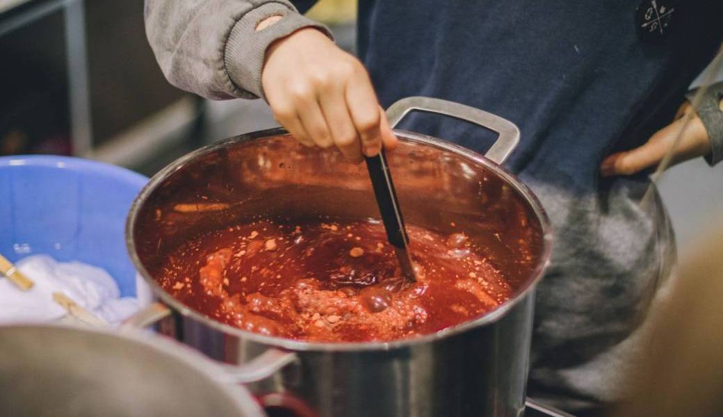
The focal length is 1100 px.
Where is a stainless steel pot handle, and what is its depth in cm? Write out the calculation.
Position in the image: (466, 115)
Edge pixels: (395, 102), (518, 141)
Size in the image = sqrt((518 - 395)**2 + (141 - 102)**2) = 129 px
Actual size ~ 11.1 cm
Distance from the camera = focal length * actual size / size in the image = 1100 * 11.1 / 129 = 94.7 cm
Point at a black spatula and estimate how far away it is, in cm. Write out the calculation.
Position in the image: (391, 212)
Edge pixels: (375, 157), (411, 281)
Size in the image = sqrt((411 - 375)**2 + (281 - 157)**2) = 129 px
Actual size ~ 10.3 cm
Distance from the camera = focal length * actual size / size in the image = 1100 * 10.3 / 129 = 87.8 cm
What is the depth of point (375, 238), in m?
1.002
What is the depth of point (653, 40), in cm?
105.2
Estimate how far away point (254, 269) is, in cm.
95.5
